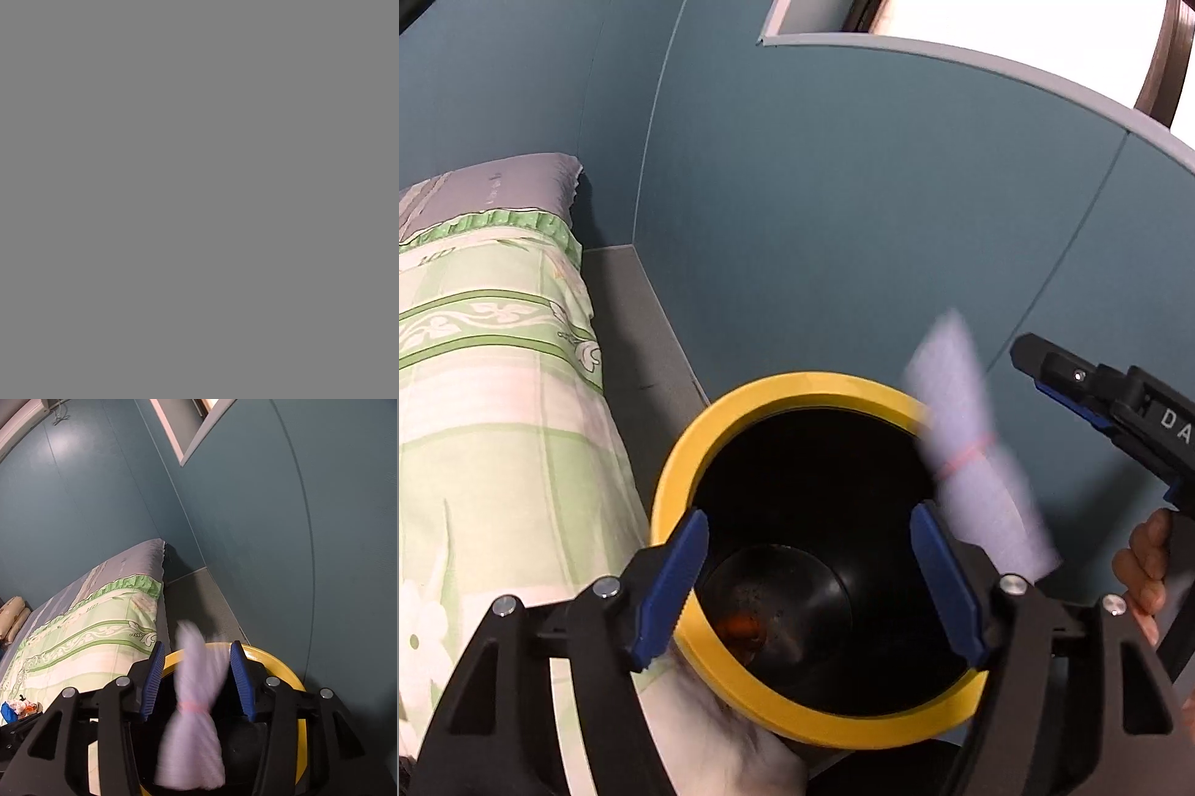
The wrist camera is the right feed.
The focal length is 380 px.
1. So which is further, pixel (x=1102, y=565) or pixel (x=516, y=502)?
pixel (x=1102, y=565)
2. Depth estimate for pixel (x=568, y=596), please. (Unit: millimetres) Digits only.
160
3. Could you estimate how much farther pixel (x=646, y=319) is from the camera than pixel (x=774, y=450)? (Unit: millimetres) Digits only.
839
4. Can you estimate how far pixel (x=1102, y=565) is from pixel (x=568, y=596)? (Unit: millimetres) Digits only.
429
5. What's the depth of pixel (x=1126, y=336) in this frame? (Unit: millimetres) Digits only.
210
6. Work out how far pixel (x=1008, y=663) is from pixel (x=646, y=319). (Unit: millimetres) Digits only.
1261
7. Tell me the distance from the viewpoint to pixel (x=1008, y=663). (Unit: millimetres) Digits only.
47
